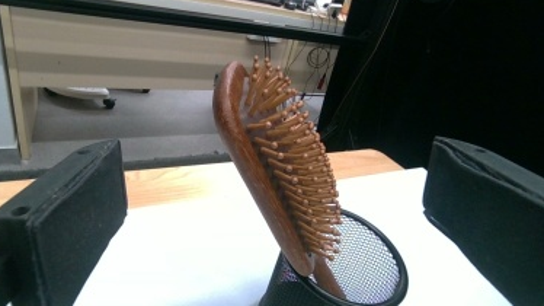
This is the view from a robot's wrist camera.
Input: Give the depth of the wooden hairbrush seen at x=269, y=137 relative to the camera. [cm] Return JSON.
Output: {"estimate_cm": 14.9}
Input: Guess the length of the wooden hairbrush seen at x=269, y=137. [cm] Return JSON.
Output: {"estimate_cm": 12.1}
